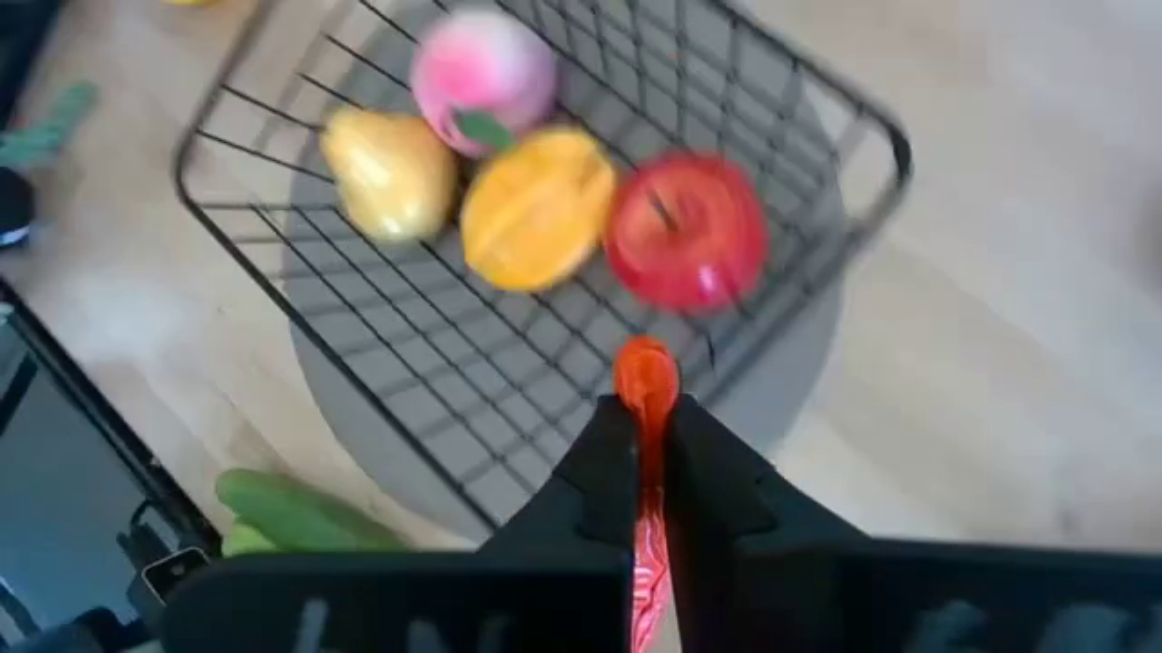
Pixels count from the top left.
the apple width, estimated ... 8 centimetres
the apple at (687, 229) to the carrot at (647, 392) dist ... 19 centimetres
more distant of the counter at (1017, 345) / the carrot ... the counter
the apple camera range ... 27 centimetres
